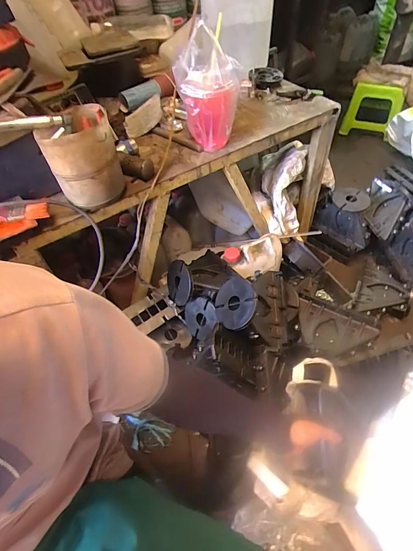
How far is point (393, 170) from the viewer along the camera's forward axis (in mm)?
1370

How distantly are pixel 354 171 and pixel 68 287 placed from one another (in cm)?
181.6

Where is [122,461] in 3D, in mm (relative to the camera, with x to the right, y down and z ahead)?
(-126, 279, 489)

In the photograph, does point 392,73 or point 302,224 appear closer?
point 302,224

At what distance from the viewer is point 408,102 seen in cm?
176.5

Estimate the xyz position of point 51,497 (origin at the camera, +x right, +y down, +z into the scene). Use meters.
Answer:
(-0.194, 0.278, 0.407)

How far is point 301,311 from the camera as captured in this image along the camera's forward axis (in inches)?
32.96

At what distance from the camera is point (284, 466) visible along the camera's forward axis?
24.24 inches

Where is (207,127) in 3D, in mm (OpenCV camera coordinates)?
(2, -334, 735)

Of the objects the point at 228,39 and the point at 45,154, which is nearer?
the point at 45,154

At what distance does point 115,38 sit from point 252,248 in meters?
0.709

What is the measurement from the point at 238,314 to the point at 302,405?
0.230 meters

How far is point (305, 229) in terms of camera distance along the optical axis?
115.9cm

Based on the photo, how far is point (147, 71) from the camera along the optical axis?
99.7 centimetres

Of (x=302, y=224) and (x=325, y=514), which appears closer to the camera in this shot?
(x=325, y=514)

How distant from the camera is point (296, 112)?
0.864m

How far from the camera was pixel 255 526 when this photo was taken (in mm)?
721

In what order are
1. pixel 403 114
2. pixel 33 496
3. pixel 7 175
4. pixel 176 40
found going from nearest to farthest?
pixel 33 496, pixel 7 175, pixel 176 40, pixel 403 114

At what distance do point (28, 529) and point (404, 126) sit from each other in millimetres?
1991

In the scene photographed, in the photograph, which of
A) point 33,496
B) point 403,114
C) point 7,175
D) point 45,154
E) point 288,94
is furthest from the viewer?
point 403,114

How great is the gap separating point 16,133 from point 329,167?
0.885m

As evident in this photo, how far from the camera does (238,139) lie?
0.800 meters

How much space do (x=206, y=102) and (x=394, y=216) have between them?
792mm
